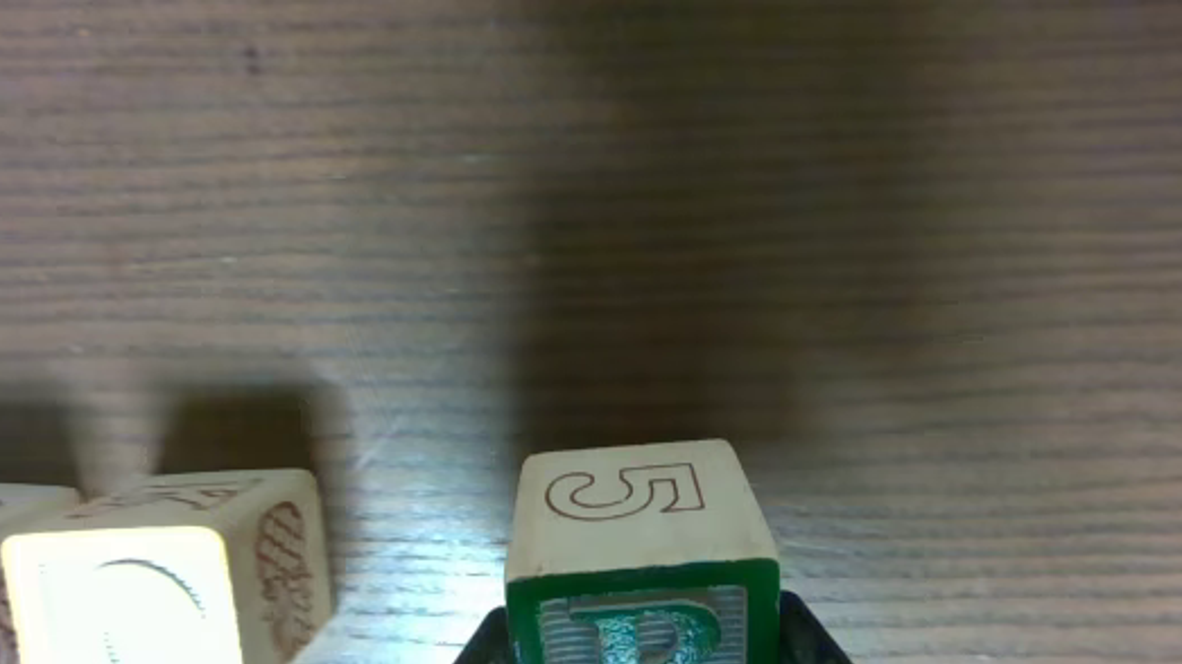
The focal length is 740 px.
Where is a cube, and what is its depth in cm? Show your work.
Position in the image: (642, 572)
Opposite edges: (510, 613), (777, 585)
Size in the image = sqrt((777 - 510)**2 + (613 - 585)**2) = 268 px
Physical size ~ 2.8 cm
Depth = focal length * physical size / size in the image = 740 * 2.8 / 268 = 7.7 cm
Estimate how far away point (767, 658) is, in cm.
7.9
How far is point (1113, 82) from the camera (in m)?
0.113
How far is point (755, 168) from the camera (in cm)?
11.5
